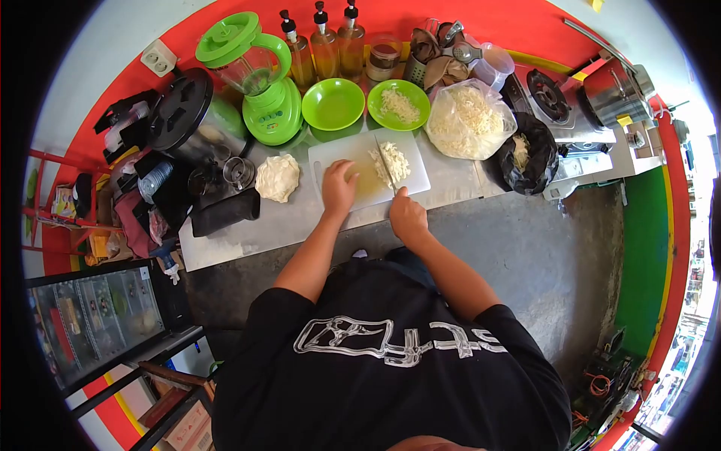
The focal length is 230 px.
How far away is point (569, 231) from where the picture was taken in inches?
58.12

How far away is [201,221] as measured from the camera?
1.839ft

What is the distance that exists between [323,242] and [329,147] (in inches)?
11.27

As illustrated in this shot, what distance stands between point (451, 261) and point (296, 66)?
1.981 feet

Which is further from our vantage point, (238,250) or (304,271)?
(238,250)

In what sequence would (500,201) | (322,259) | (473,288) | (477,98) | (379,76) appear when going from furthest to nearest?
1. (500,201)
2. (379,76)
3. (477,98)
4. (322,259)
5. (473,288)

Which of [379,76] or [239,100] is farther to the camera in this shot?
[379,76]

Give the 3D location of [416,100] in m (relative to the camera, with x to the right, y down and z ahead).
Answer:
(0.122, -0.371, 0.587)

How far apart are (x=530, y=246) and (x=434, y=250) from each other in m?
1.436

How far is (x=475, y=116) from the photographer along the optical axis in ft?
1.662

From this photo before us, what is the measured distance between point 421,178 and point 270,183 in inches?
15.84

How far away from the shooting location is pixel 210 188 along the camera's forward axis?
0.554 meters

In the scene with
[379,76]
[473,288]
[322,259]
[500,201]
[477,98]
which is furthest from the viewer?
[500,201]

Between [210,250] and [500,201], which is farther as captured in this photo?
[500,201]

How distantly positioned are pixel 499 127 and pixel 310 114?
53.0 cm

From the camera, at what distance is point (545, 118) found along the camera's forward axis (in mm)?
566

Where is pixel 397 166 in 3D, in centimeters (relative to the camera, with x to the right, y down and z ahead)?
(6.1, -16.8, 60.6)

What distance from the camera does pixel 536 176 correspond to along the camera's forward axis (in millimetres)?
574

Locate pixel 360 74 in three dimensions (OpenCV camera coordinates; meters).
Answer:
(-0.042, -0.465, 0.583)

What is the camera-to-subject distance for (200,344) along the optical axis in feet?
3.811

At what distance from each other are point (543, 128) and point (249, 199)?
903 mm

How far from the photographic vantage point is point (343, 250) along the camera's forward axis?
1.337m

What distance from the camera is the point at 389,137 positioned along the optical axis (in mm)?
613
